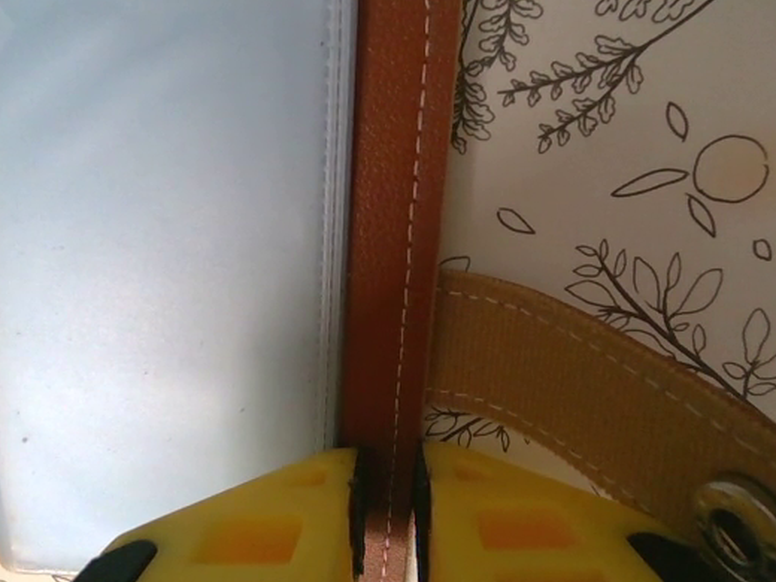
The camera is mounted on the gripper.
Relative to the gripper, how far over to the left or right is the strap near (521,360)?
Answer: That's 0.018 m right.
